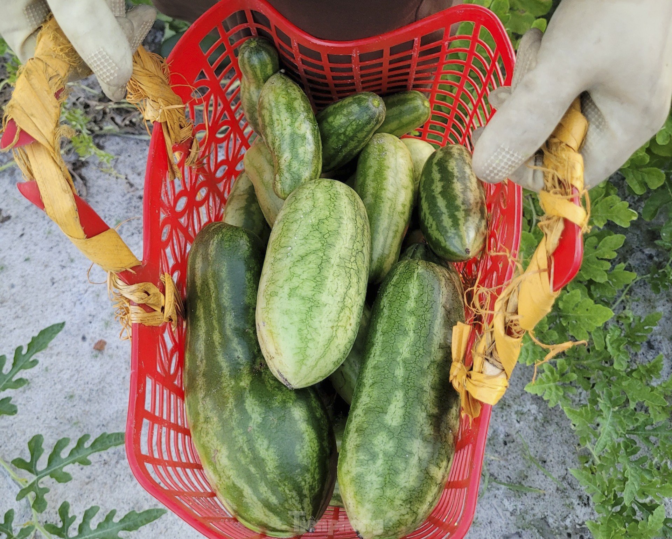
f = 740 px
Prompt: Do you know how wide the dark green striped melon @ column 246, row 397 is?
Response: 0.114 m

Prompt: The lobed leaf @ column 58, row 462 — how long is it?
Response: 0.118 m

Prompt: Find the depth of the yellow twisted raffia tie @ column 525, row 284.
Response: 0.535 m

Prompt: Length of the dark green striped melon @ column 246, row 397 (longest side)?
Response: 0.283 m

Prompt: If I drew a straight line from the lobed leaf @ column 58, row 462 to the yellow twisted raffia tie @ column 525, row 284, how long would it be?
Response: 0.481 m

